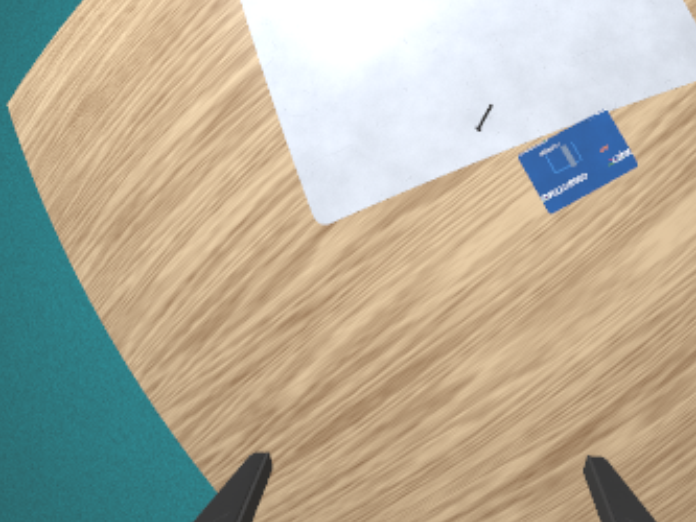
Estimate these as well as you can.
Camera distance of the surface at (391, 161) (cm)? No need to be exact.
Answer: 38 centimetres
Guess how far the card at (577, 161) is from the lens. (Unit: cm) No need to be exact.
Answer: 34 centimetres
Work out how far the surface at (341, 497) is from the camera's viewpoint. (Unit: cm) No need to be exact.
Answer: 40 centimetres
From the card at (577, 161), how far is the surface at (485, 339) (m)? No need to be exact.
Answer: 0.16 metres
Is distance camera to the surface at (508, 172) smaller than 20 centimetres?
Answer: no
